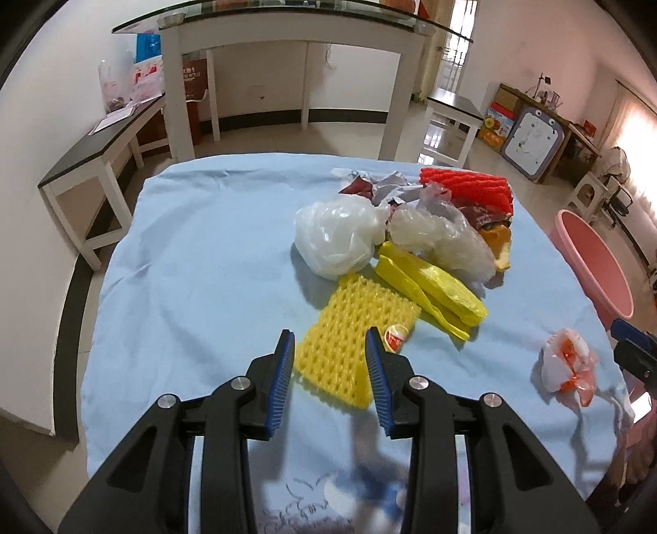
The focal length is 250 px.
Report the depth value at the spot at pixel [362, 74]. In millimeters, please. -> approximately 1455 mm
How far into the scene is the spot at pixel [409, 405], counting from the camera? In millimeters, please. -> approximately 70 mm
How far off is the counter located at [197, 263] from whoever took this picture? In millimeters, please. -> approximately 187 mm
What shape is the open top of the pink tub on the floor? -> Its open top is a rounded oval.
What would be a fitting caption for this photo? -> A robot gripper reaches over a cloth-covered table holding crumpled plastic bags and wrappers in a bright room.
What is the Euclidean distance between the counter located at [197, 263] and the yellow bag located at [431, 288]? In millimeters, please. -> approximately 183 mm
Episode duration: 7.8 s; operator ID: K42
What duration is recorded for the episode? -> 7.8 s
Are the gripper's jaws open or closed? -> They are open.
